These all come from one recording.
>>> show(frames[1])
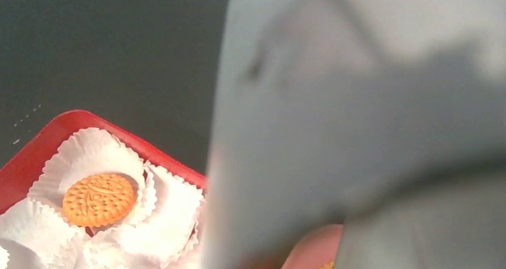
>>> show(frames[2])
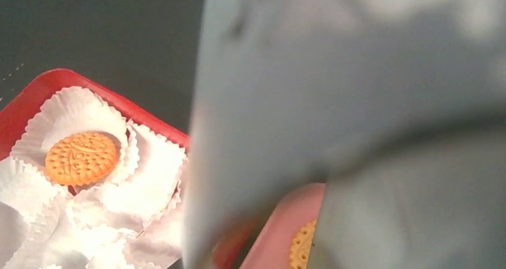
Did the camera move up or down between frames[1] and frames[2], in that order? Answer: down
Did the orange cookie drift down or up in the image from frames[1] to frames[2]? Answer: up
